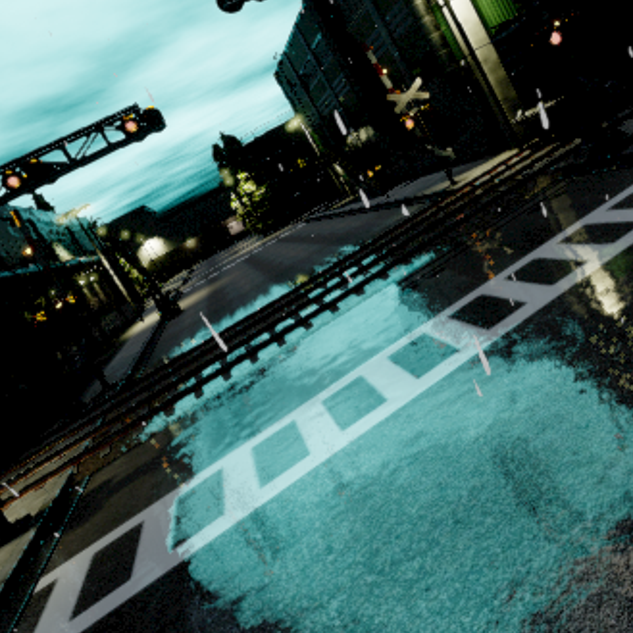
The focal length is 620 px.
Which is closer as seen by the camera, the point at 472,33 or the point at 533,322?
the point at 533,322

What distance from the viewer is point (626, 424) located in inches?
227

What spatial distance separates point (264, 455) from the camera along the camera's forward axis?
35.5ft

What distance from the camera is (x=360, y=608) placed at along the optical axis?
19.5 feet

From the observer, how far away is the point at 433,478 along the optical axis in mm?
7060

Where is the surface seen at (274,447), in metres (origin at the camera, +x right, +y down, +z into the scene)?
(-0.60, 2.07, 10.88)

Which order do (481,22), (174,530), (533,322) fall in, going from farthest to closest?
(481,22) > (174,530) > (533,322)

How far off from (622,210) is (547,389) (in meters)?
6.19

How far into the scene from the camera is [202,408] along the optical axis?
52.8ft

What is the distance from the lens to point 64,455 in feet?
61.9

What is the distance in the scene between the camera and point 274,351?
17.0 m

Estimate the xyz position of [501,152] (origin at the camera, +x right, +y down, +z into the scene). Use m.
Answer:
(9.27, -8.23, 29.08)

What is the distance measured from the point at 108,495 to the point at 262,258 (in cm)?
3908

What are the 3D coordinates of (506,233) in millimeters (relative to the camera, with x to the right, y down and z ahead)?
(4857, -2115, 14980)

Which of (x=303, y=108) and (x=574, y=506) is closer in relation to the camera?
(x=574, y=506)

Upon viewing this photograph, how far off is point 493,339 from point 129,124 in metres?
17.7

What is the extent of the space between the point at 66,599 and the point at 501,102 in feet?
79.8

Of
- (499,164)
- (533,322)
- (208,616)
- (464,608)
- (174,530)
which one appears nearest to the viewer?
(464,608)

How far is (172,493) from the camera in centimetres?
1175

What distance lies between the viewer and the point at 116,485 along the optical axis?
46.6 ft

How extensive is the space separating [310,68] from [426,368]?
47.2 meters

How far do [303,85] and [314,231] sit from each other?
1609 cm

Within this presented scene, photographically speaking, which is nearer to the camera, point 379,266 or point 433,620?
point 433,620
